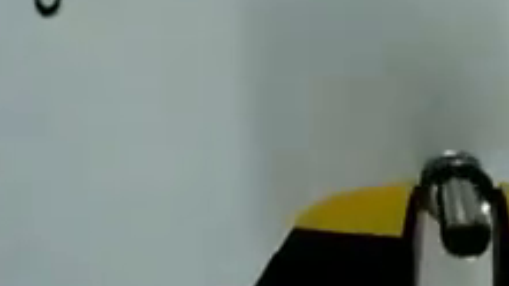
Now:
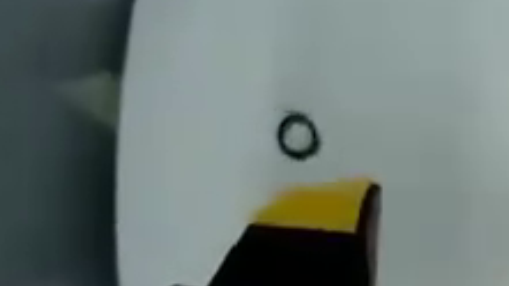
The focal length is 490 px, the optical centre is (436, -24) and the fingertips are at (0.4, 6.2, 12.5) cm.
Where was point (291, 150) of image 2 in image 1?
[44, 7]
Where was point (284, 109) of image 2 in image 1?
out of view
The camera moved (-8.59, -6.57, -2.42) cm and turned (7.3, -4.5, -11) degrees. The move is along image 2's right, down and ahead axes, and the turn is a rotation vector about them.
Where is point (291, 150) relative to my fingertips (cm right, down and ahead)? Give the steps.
Same point in image 1: (44, 7)
Lens distortion: too large to triangulate
Estimated depth ≈ 18.3 cm
Right of the camera ≈ -5.9 cm
Down from the camera ≈ 7.0 cm
Offset = (right, down, depth) - fingertips = (-5.9, 7.0, 18.3) - (0.4, 6.2, 12.5) = (-6.3, 0.8, 5.8) cm
Is that point where the fingertips would close? no
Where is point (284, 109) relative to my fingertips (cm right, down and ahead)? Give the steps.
Same point in image 1: out of view, so can't triangulate
Estimated depth ≈ 18.9 cm
Right of the camera ≈ -6.3 cm
Down from the camera ≈ 5.4 cm
Offset = (right, down, depth) - fingertips = (-6.3, 5.4, 18.9) - (0.4, 6.2, 12.5) = (-6.7, -0.8, 6.4) cm
Is that point where the fingertips would close? no
